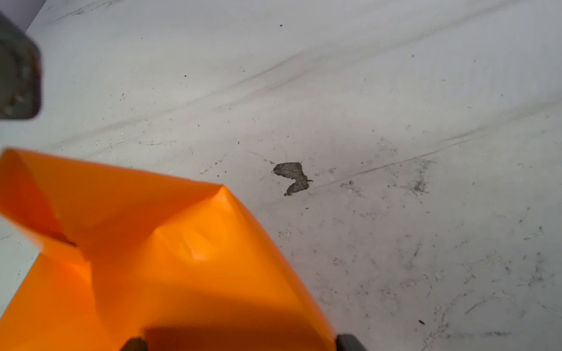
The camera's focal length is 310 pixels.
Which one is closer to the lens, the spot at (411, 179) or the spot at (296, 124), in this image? the spot at (411, 179)
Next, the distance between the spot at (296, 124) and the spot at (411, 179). 9.6 cm
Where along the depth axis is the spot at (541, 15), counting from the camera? 25.8 cm
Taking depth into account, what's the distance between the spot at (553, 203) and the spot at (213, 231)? 21.5 cm
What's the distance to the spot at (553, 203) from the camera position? 20.6 cm
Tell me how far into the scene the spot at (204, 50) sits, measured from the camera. 33.4 cm
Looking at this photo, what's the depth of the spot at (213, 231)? 8.4 cm
